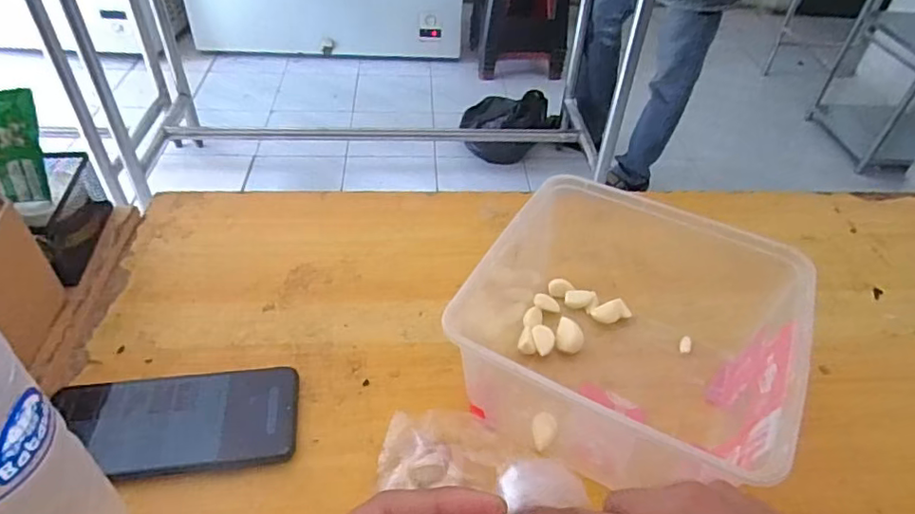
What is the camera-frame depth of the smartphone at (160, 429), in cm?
38.6
